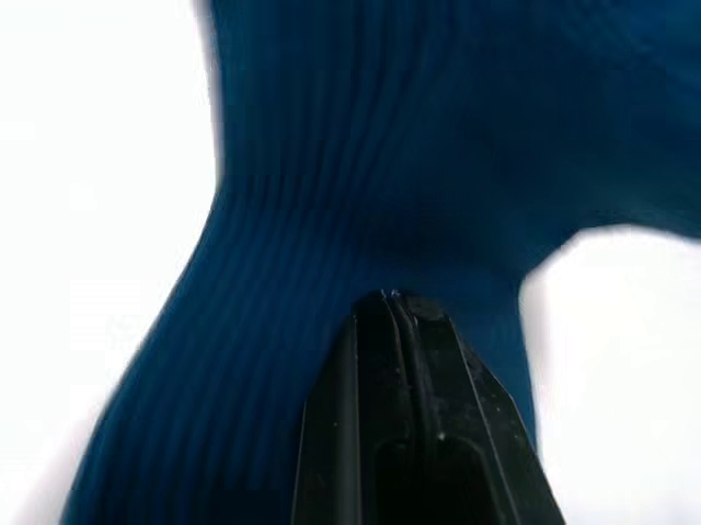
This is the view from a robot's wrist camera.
Measured from the camera, the ribbed cloth at [362, 197] is 0.09 meters away.
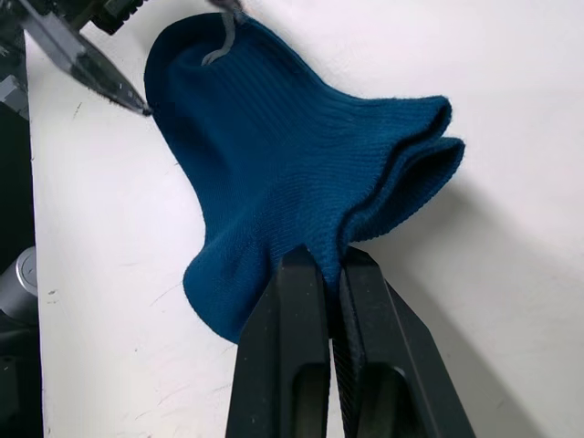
Measured from the camera, the spot at pixel [230, 290] is 0.11 meters away.
